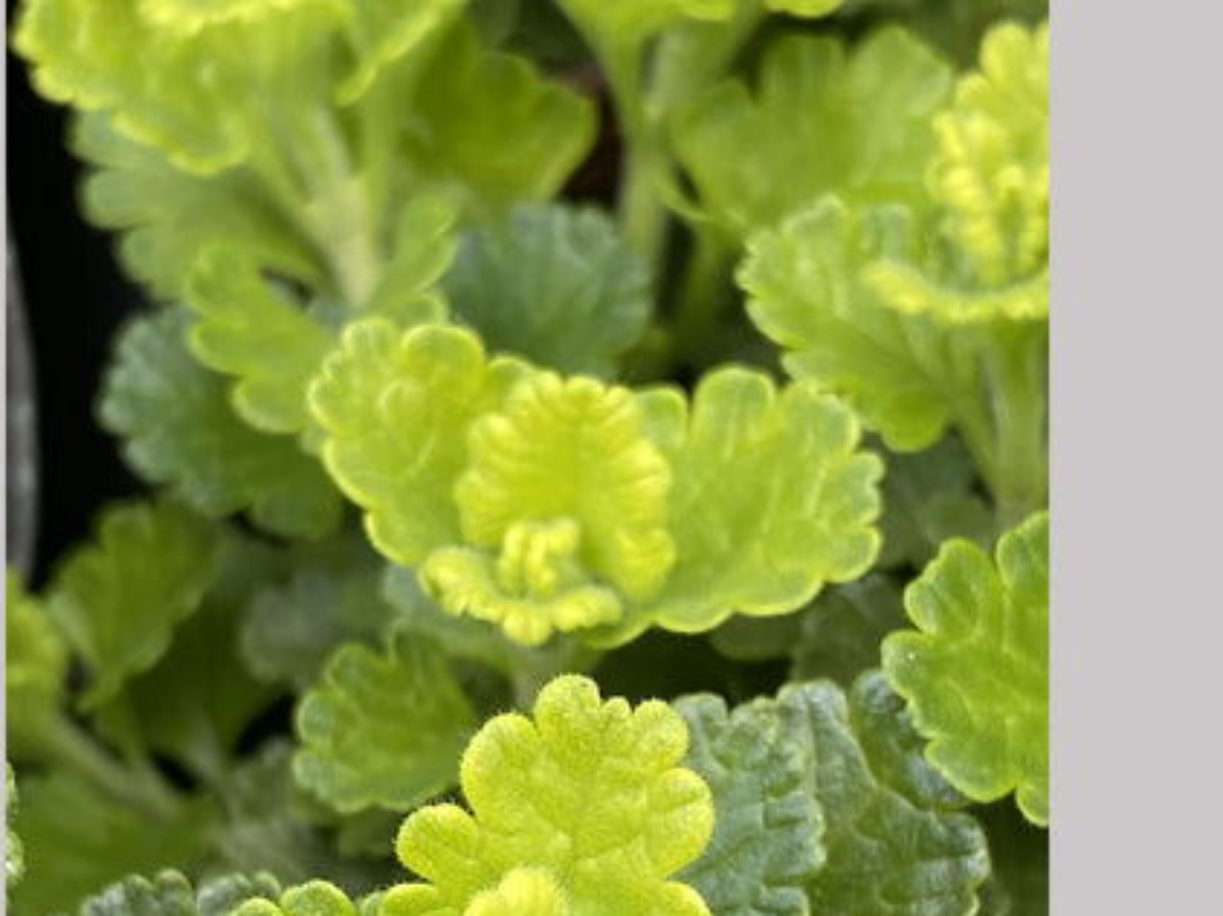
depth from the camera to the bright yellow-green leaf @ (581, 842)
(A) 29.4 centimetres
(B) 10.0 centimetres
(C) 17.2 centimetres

(C) 17.2 centimetres

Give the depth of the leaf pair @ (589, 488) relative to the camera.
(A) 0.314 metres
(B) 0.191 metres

(B) 0.191 metres

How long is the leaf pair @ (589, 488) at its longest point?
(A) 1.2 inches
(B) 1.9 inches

(A) 1.2 inches

